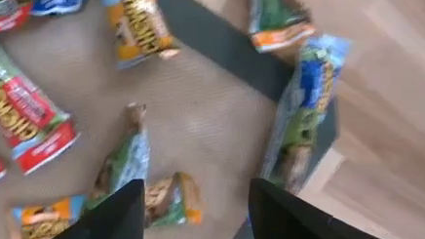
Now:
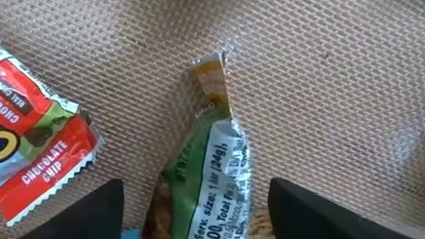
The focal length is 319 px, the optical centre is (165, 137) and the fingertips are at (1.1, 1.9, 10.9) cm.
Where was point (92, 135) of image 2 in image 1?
[74, 131]
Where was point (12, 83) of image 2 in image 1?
[38, 103]
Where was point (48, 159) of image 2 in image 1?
[49, 142]
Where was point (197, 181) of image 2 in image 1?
[124, 160]
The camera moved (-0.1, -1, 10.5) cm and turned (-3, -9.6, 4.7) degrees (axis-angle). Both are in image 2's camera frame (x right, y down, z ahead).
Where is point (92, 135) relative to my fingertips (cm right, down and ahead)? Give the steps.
Same point in image 1: (74, 131)
Lens distortion: small
Without the rotation = (74, 131) rotated by (3, 9.6, -4.7) degrees = (129, 120)
Parallax in x = 129 - 92 = 37 px
Pixels from centre = 129 - 165 = -36 px
Depth = (focal length × move right - pixels from centre × move ahead) / parallax = (319 × (-0.1) - (-36) × 10.5) / 37 = (-31.9 - (-378)) / 37 = 346.1 / 37 = 9.4 cm
Right of the camera = (x - centre x) × depth / focal length = (92 - 165) × 9.4 / 319 = -2.2 cm
Down from the camera = (y - centre y) × depth / focal length = (135 - 137) × 9.4 / 319 = -0.1 cm
From the fingertips = (right, down, depth) - fingertips = (-2.2, -0.1, 9.4) - (1.1, 1.9, 10.9) = (-3.3, -2.0, -1.5) cm
Between the fingers? no
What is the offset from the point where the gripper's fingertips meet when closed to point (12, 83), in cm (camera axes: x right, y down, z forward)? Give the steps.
Same point in image 1: (38, 103)
Lens distortion: small
Without the rotation = (38, 103) rotated by (3, 9.6, -4.7) degrees = (93, 96)
Parallax in x = 93 - 12 = 81 px
Pixels from centre = 93 - 165 = -72 px
Depth = (focal length × move right - pixels from centre × move ahead) / parallax = (319 × (-0.1) - (-72) × 10.5) / 81 = (-31.9 - (-756)) / 81 = 724.1 / 81 = 8.9 cm
Right of the camera = (x - centre x) × depth / focal length = (12 - 165) × 8.9 / 319 = -4.3 cm
Down from the camera = (y - centre y) × depth / focal length = (83 - 137) × 8.9 / 319 = -1.5 cm
From the fingertips = (right, down, depth) - fingertips = (-4.3, -1.5, 8.9) - (1.1, 1.9, 10.9) = (-5.4, -3.4, -2.0) cm
Between the fingers? no
